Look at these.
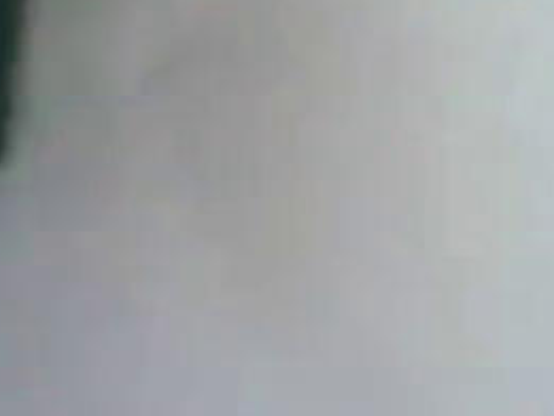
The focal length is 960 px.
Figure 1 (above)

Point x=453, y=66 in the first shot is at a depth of 5.5 inches.
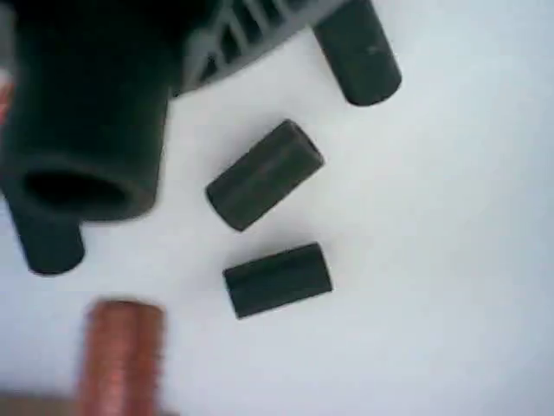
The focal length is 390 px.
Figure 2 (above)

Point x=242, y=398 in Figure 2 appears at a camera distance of 8.2 inches.
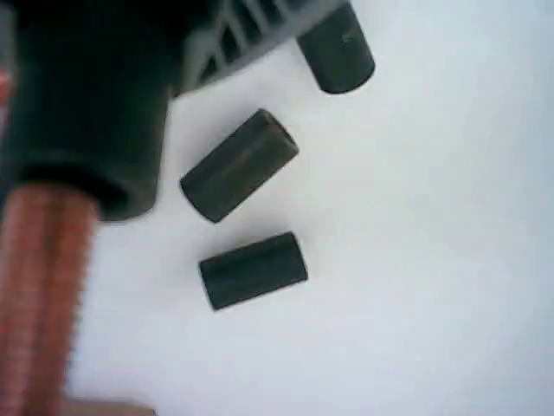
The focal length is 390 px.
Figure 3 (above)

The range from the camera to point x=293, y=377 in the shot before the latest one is 8.3 inches.
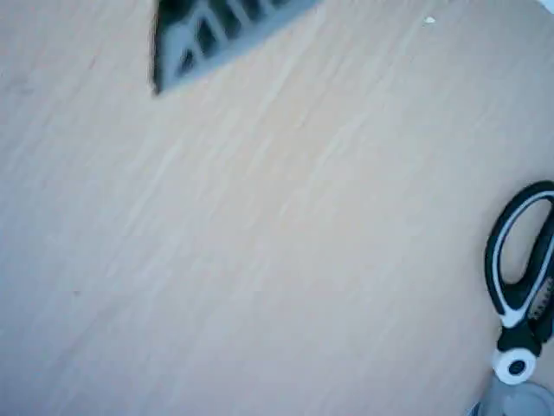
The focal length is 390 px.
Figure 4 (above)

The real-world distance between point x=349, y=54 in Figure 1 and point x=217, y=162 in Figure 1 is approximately 1.0 inches.
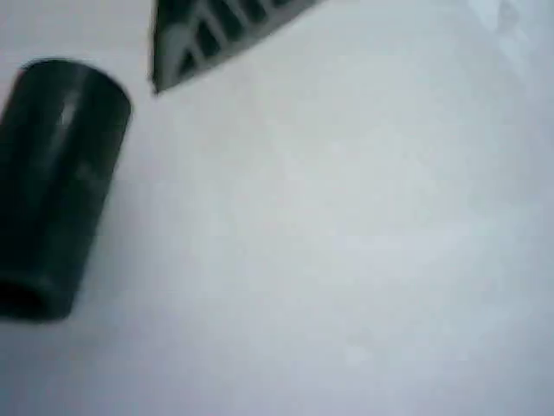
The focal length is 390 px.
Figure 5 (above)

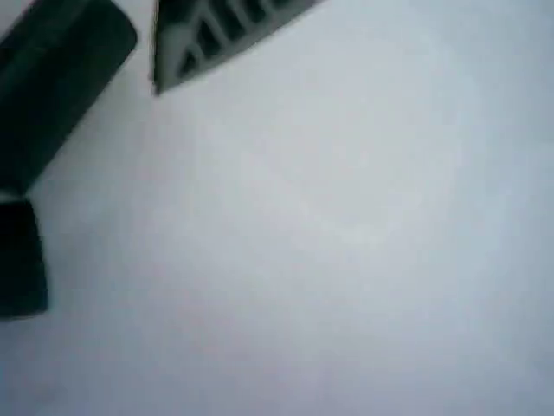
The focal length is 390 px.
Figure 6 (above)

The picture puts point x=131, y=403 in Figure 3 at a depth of 8.8 inches.
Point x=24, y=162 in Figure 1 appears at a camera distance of 5.8 inches.
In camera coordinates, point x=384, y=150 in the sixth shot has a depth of 6.6 inches.
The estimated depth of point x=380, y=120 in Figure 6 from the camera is 6.6 inches.
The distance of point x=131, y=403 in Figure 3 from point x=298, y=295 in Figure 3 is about 4.4 inches.
